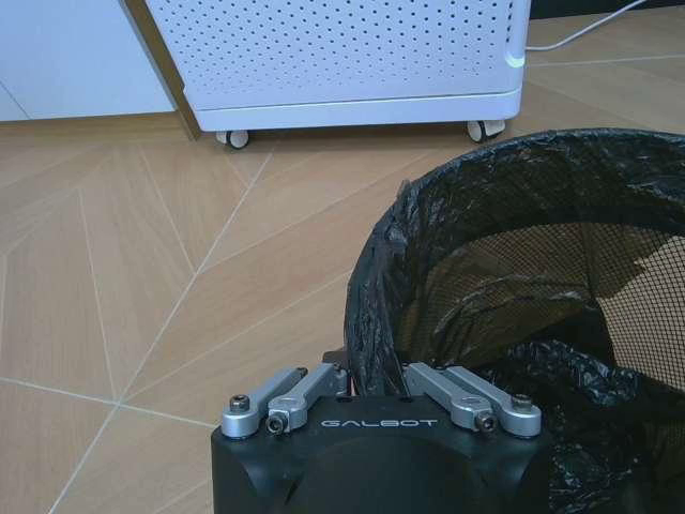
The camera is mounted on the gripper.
Q1. Is distance camera to the point at column 317, row 323 smaller than 1 m?
1. No
2. Yes
A1. 2

Q2. Find which of the point at column 165, row 356 and the point at column 655, row 41 lies farther from the camera.
1. the point at column 165, row 356
2. the point at column 655, row 41
A2. 2

Q3. between the point at column 233, row 244 and the point at column 465, row 124 which is further from camera
1. the point at column 233, row 244
2. the point at column 465, row 124
A3. 2

Q4. Quick one: depth of the point at column 134, row 332?
1. 0.302 m
2. 0.531 m
A4. 2

Q5. Is the point at column 370, row 28 less than 1 m out from the lens?
1. No
2. Yes
A5. 2

Q6. Estimate how far the point at column 165, row 356 lies from the point at column 370, row 28 in the physical scene.
1. 0.312 m
2. 0.193 m
3. 0.812 m
4. 0.503 m
A6. 4

